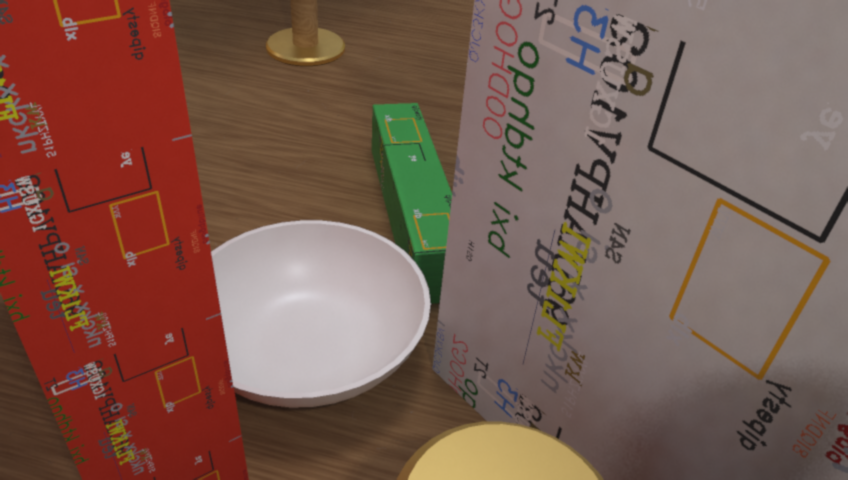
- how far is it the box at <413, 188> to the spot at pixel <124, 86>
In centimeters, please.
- roughly 29.0 centimeters
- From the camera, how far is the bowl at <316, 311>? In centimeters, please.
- roughly 42.2 centimeters
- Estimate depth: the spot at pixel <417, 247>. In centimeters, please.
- roughly 41.3 centimeters
